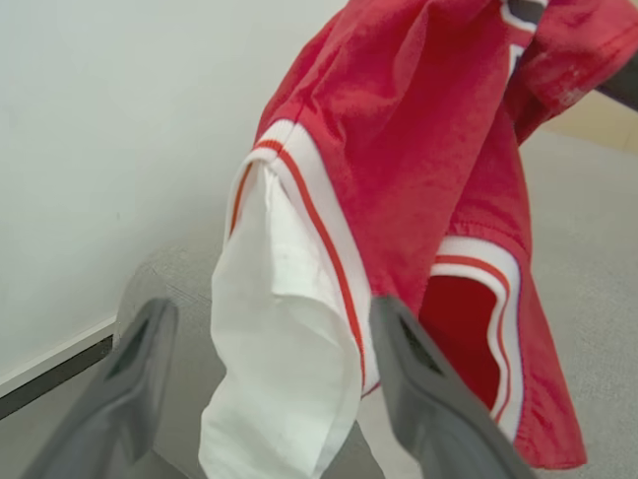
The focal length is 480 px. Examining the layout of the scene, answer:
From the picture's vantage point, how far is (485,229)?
0.629 ft

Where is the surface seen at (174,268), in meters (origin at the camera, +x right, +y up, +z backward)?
(-0.156, -0.031, -0.508)

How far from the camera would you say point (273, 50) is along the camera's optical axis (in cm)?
98.1

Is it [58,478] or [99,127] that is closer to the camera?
[58,478]

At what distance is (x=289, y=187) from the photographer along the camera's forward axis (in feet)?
0.533

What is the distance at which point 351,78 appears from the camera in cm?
17.6

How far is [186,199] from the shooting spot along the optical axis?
35.42 inches

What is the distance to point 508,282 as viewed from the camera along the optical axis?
0.192m

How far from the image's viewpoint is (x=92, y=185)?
697 millimetres

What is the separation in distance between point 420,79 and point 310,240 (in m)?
0.069

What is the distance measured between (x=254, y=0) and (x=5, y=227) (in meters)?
0.586

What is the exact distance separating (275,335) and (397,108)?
9.1 cm

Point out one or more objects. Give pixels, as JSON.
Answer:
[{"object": "seat", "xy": [606, 223]}]

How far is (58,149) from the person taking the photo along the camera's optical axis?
0.632m

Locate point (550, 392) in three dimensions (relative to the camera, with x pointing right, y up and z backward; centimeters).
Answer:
(10.1, -6.7, -21.7)

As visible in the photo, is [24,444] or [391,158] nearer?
[391,158]

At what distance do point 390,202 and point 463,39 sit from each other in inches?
2.34
